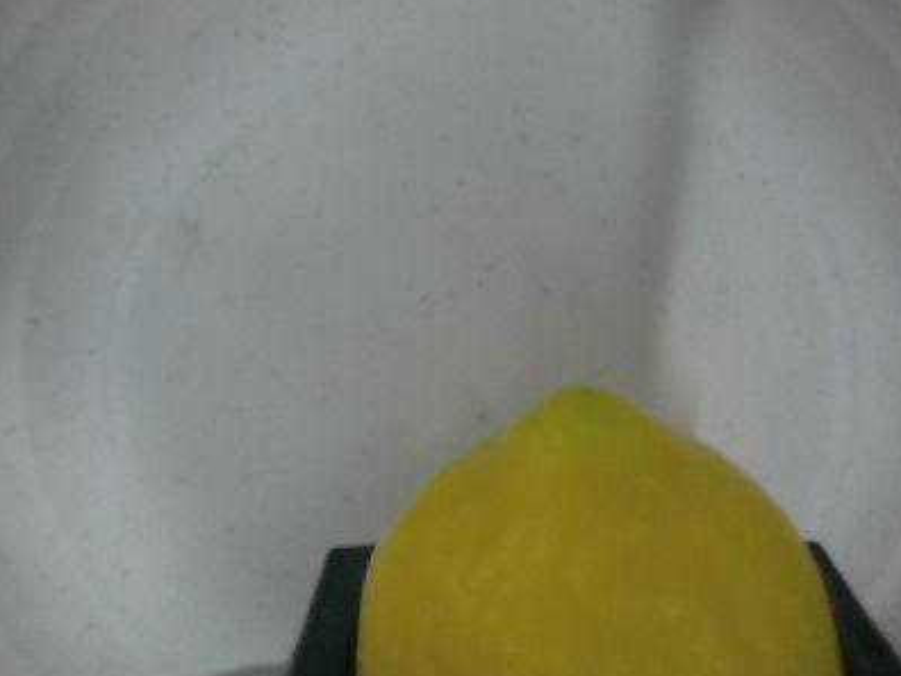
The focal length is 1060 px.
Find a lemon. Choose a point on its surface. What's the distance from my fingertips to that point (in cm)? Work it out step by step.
Where the fingertips would meet: pixel (571, 599), depth ≈ 16.0 cm
Lemon: pixel (588, 595), depth ≈ 10.3 cm
Ahead = object depth − fingertip depth = 10.3 − 16.0 = -5.7 cm
Right of the fingertips ≈ -0.3 cm
Down from the fingertips ≈ -2.1 cm
Total distance = √(ahead² + right² + down²) = √((-5.7)² + (-0.3)² + (-2.1)²) = 6.1 cm
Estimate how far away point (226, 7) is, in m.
0.150
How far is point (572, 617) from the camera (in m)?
0.102
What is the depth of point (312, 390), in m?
0.165
